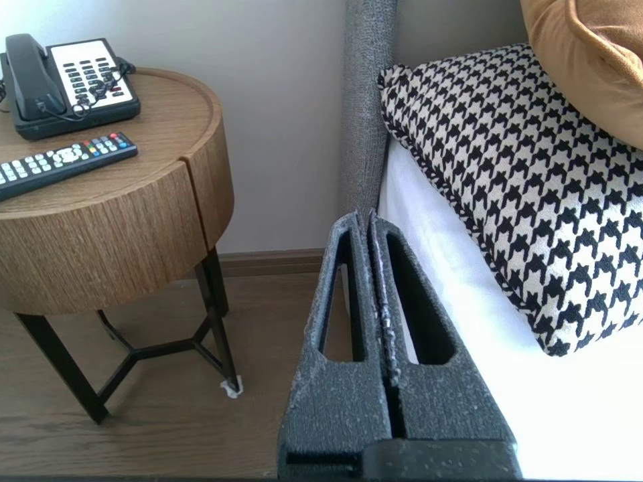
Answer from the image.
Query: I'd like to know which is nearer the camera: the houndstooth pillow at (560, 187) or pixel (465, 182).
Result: The houndstooth pillow at (560, 187) is nearer the lens.
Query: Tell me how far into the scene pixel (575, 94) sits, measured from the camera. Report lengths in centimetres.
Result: The camera is 29.6 cm from pixel (575, 94).
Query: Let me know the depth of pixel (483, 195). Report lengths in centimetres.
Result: Estimated at 37.3 cm.
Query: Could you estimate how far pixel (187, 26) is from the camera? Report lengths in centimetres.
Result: It's roughly 76.4 cm from the lens.
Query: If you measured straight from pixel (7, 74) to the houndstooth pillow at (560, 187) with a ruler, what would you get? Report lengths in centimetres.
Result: approx 71.4 cm
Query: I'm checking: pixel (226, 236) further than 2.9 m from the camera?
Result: No
